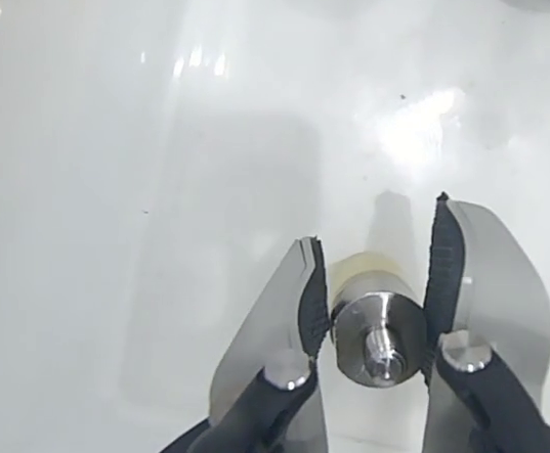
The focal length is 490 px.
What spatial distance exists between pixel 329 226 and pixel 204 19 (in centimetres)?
7.2

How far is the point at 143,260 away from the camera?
0.555 ft

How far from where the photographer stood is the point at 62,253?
17.2 cm

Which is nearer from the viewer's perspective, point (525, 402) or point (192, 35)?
point (525, 402)

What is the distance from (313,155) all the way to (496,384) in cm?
9.7

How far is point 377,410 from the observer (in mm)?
169

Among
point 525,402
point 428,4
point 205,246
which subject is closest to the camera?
point 525,402

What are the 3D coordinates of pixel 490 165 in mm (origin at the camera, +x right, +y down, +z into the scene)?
(67, -20, 149)

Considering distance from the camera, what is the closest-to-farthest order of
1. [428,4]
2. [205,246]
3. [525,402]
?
[525,402], [428,4], [205,246]

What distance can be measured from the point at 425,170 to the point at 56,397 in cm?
14.5

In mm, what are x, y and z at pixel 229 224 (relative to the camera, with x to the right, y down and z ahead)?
(-15, 0, 164)

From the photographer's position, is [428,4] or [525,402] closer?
[525,402]

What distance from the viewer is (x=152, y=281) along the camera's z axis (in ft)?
0.559

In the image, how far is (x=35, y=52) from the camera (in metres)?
0.161

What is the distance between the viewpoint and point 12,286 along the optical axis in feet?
0.578

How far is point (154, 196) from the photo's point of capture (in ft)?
0.542

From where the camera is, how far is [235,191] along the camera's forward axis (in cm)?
16.1

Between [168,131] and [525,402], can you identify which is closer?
[525,402]

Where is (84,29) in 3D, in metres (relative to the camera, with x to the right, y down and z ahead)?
(-0.055, -0.057, 0.158)

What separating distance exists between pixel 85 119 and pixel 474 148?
119 mm

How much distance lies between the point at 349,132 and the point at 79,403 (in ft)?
0.422

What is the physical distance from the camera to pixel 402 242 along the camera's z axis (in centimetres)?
15.7
